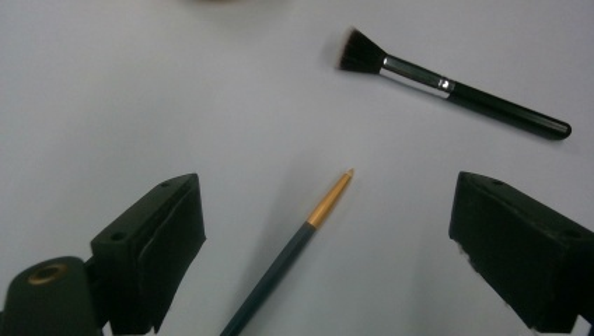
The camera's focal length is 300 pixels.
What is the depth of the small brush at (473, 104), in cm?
18.4
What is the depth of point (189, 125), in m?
0.181
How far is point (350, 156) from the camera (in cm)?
17.8
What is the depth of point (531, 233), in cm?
6.8
